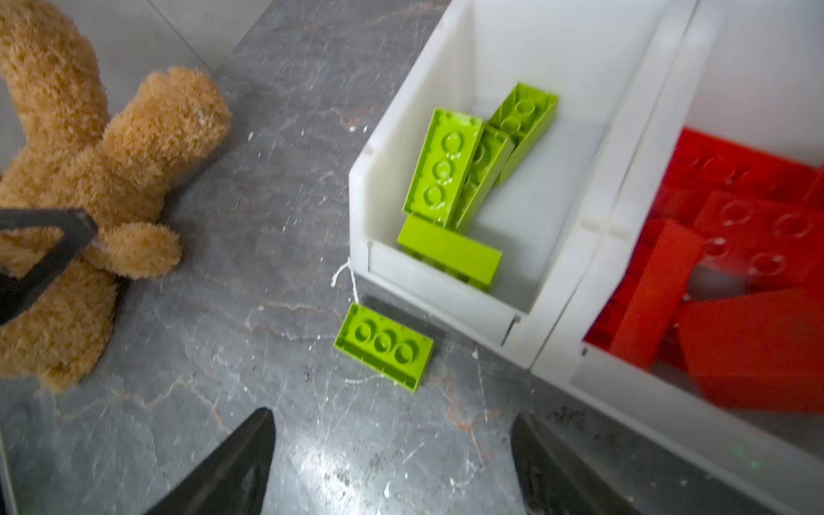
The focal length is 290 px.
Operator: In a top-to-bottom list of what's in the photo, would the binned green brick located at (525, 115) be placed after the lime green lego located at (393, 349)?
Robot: no
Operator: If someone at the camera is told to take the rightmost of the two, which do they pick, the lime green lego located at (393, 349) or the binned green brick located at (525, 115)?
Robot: the binned green brick
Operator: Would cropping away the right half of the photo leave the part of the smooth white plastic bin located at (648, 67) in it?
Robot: no
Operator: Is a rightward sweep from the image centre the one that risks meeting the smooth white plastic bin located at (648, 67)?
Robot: yes
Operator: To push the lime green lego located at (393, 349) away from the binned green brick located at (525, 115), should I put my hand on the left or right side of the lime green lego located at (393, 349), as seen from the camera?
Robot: right
